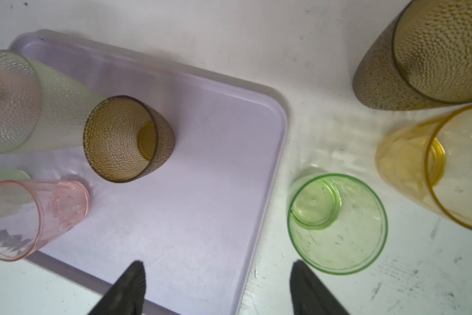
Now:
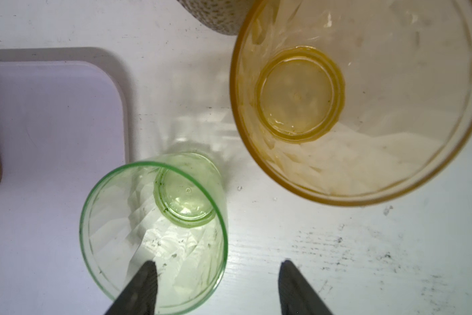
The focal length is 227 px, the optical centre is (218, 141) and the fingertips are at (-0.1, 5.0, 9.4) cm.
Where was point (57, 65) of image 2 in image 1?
[248, 92]
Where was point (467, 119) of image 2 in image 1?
out of view
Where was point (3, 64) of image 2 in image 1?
[205, 79]
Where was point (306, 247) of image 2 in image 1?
[388, 270]
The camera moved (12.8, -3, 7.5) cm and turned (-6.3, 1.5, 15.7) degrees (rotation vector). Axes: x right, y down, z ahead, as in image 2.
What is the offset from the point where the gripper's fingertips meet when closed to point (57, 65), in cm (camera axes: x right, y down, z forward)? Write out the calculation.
In image 1: (248, 92)
Lens distortion: small
Corrected for the turn = (248, 92) rotated by (6.3, -1.5, -15.7) degrees = (225, 60)
Parallax in x = 225 - 57 = 168 px
Pixels from centre = 225 - 218 = 7 px
Depth = (focal length × move right - pixels from centre × move ahead) / parallax = (227 × 12.8 - 7 × 7.5) / 168 = (2905.6 - 52.5) / 168 = 2853.1 / 168 = 17.0 cm
Right of the camera ≈ -12.1 cm
Down from the camera ≈ -5.4 cm
Offset = (right, down, depth) - fingertips = (-12.1, -5.4, 17.0) - (-0.1, 5.0, 9.4) = (-12.0, -10.4, 7.6) cm
Would closing now pinch that exact spot? no
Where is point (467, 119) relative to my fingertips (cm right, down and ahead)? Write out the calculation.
In image 1: out of view, so can't triangulate
Depth by eye ≈ 7.5 cm
Right of the camera = (x - centre x) × depth / focal length = (467 - 218) × 7.5 / 227 = 8.2 cm
Down from the camera = (y - centre y) × depth / focal length = (119 - 141) × 7.5 / 227 = -0.7 cm
Offset = (right, down, depth) - fingertips = (8.2, -0.7, 7.5) - (-0.1, 5.0, 9.4) = (8.3, -5.7, -1.9) cm
Would closing now pinch that exact spot? no
